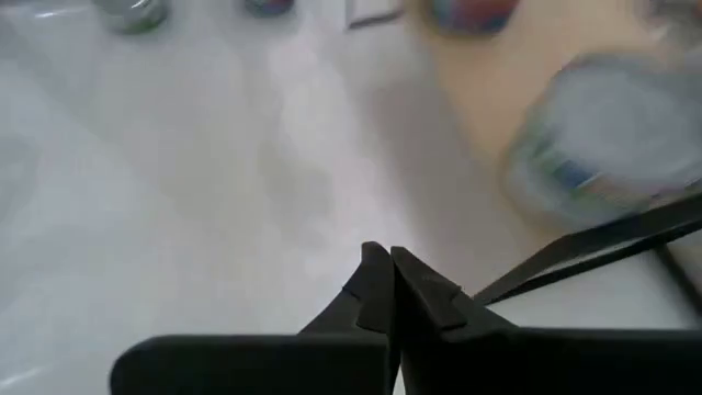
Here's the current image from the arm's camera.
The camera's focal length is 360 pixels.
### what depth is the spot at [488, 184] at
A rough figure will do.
It's about 40 centimetres away.

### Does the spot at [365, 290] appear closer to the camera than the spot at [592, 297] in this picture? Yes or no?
yes

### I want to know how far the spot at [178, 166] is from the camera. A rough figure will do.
Estimated at 40 centimetres.

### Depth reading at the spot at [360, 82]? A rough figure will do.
46 centimetres or so.

